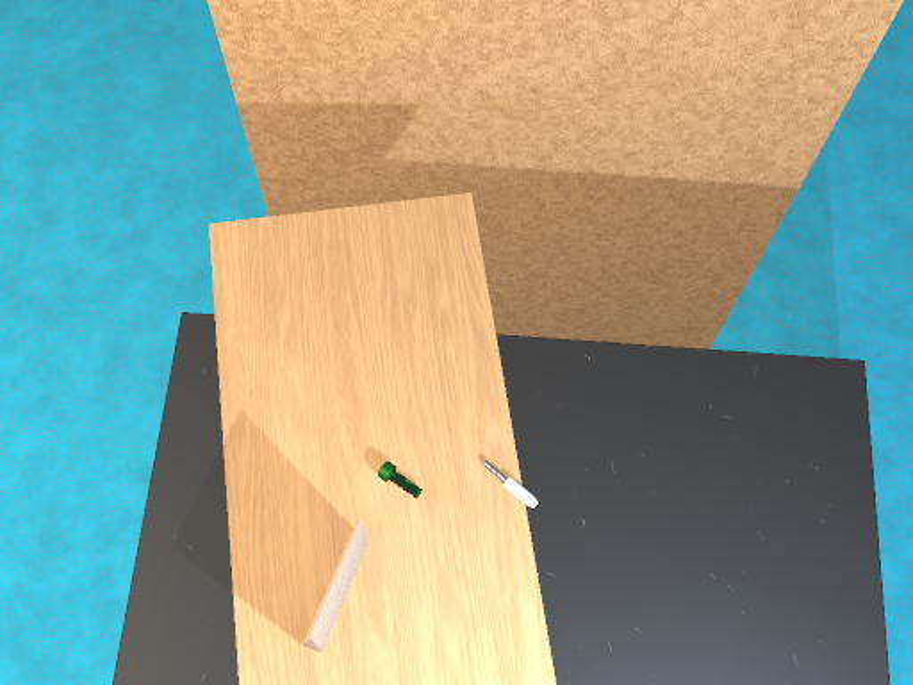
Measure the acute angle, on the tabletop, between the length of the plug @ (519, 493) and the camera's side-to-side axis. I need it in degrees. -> 41
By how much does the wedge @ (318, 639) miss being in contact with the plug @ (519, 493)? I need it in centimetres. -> 14
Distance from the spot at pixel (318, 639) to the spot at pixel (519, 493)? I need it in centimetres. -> 24
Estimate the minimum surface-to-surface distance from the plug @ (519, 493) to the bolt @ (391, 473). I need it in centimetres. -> 7
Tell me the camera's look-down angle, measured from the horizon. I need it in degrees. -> 67
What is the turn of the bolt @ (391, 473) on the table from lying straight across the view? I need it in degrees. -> 35
